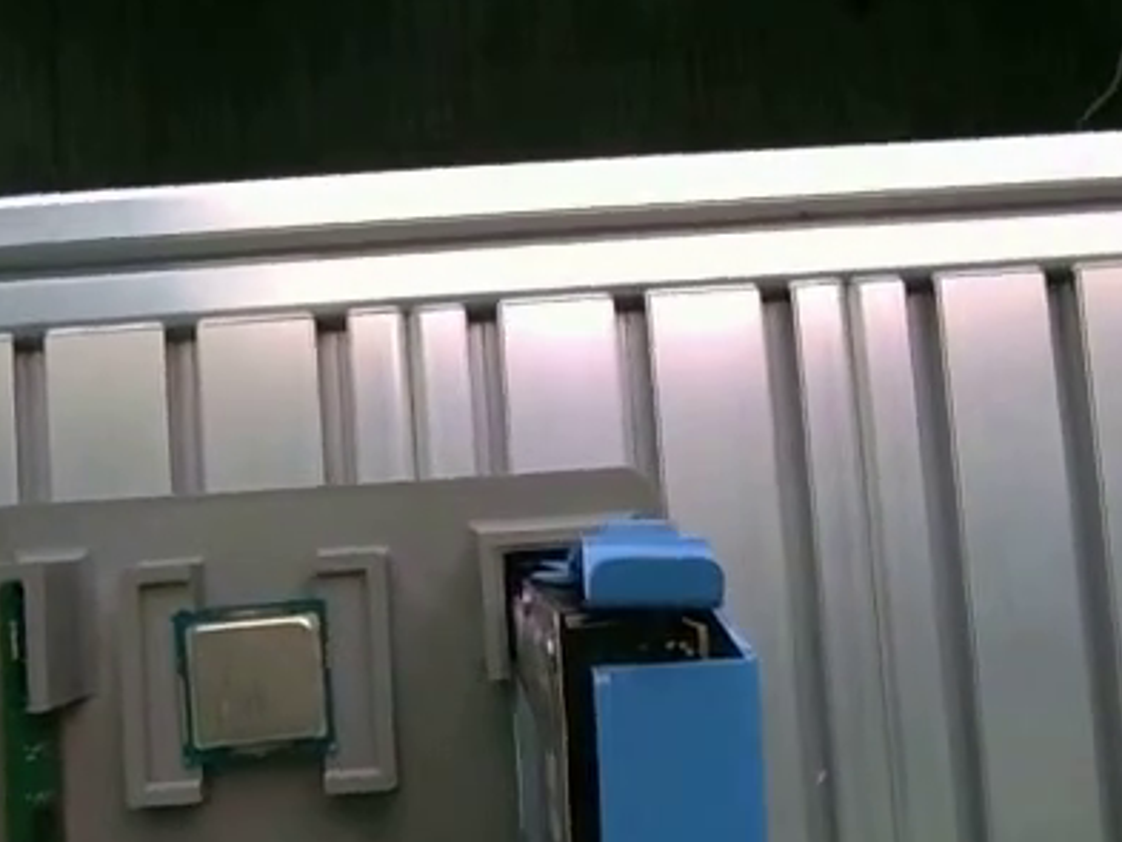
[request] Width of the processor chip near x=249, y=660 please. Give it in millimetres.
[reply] About 34 mm, judging by the image.
